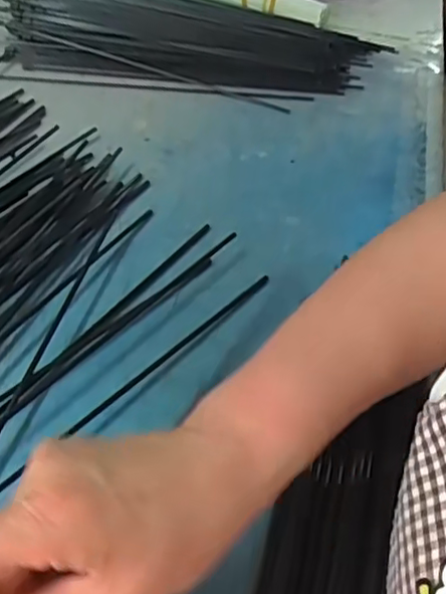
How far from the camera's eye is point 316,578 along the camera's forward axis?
35.1 cm

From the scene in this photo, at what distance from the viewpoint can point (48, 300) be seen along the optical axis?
44.3 centimetres

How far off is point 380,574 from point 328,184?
1.081ft

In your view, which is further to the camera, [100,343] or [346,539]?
[100,343]

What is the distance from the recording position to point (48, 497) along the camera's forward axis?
220 millimetres

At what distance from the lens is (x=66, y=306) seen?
0.44 m

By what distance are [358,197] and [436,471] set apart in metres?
0.34

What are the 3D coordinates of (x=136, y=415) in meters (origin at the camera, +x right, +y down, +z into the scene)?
(-0.053, 0.072, 0.388)

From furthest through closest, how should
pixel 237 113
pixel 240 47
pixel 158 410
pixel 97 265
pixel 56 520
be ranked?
pixel 240 47 → pixel 237 113 → pixel 97 265 → pixel 158 410 → pixel 56 520

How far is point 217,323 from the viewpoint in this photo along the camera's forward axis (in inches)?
17.48

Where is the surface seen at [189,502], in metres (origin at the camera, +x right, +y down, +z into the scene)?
(-0.013, 0.078, 0.243)

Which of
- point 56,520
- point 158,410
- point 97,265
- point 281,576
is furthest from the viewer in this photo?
point 97,265

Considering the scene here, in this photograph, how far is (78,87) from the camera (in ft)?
2.06

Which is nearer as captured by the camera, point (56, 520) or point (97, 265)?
point (56, 520)

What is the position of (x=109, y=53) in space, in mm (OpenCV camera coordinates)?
(-120, -257, 666)

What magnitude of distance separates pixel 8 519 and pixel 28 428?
17.1 centimetres

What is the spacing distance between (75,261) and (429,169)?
336 millimetres

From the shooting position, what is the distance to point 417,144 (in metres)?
0.62

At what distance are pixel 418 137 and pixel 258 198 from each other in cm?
19.3

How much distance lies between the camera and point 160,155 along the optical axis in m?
0.57

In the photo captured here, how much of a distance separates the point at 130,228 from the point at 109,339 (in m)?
0.11

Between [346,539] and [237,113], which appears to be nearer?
[346,539]

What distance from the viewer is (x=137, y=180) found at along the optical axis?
540 millimetres
